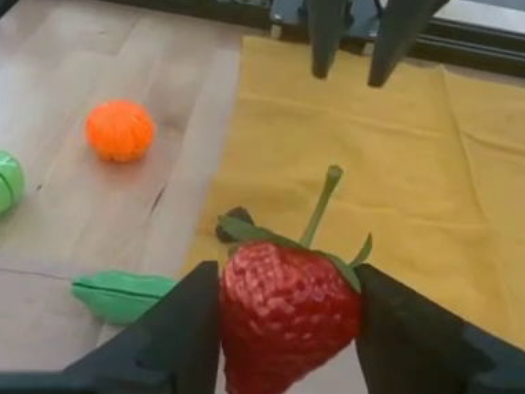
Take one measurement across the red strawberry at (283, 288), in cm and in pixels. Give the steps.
Physical size ≈ 3.0 cm
Edges: (220, 290), (360, 286)
Size in the image = √((360 − 220)² + (290 − 286)²) = 140 px
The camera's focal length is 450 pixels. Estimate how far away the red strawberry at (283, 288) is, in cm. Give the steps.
Distance = focal length × physical size ÷ size in the image = 450 × 3.0 ÷ 140 = 9.6 cm
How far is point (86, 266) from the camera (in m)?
0.29
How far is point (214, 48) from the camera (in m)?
0.49
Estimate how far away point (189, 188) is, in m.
0.35
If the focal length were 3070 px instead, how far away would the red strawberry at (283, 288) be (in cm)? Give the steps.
Distance = focal length × physical size ÷ size in the image = 3070 × 3.0 ÷ 140 = 65.8 cm
